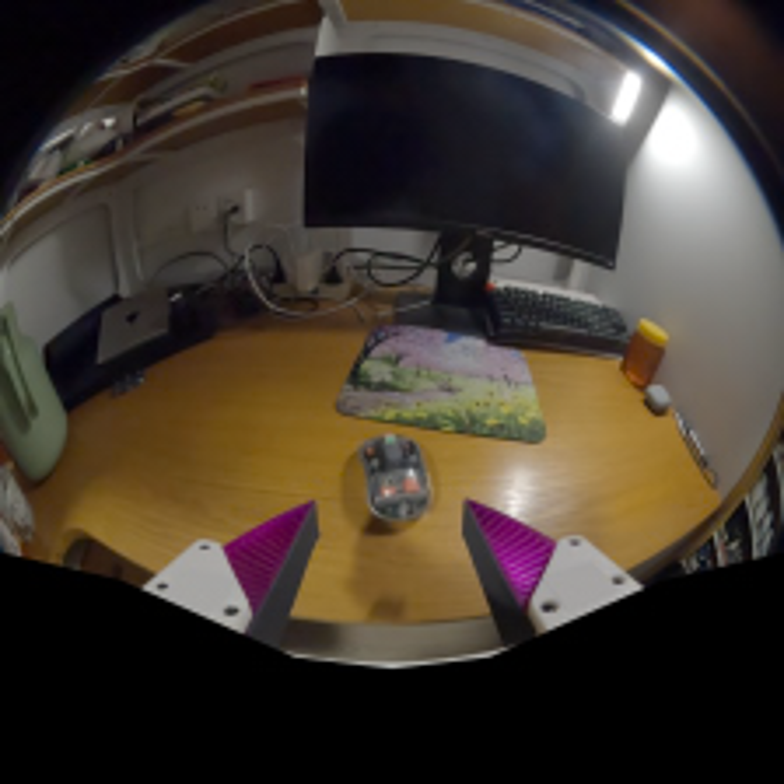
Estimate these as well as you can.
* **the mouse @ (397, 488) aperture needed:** 5.7 centimeters
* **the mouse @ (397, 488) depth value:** 26.0 centimeters
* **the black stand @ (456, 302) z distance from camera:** 59.0 centimeters
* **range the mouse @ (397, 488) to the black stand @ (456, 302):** 44.0 centimeters
